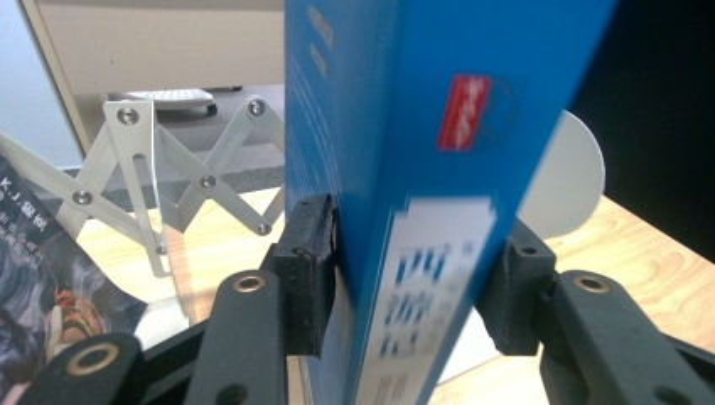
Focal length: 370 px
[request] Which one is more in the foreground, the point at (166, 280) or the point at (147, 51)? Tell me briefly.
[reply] The point at (166, 280) is the nearer one.
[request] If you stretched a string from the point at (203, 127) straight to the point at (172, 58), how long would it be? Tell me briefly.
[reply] It comes to 54.3 centimeters.
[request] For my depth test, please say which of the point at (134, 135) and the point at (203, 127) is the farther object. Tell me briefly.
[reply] the point at (203, 127)
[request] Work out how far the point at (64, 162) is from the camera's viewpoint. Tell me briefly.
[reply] Roughly 125.6 centimeters from the viewpoint.
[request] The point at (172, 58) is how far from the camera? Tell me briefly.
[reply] Looks like 120.3 centimeters.
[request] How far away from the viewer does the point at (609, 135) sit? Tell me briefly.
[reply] The camera is 111.6 centimeters from the point at (609, 135).
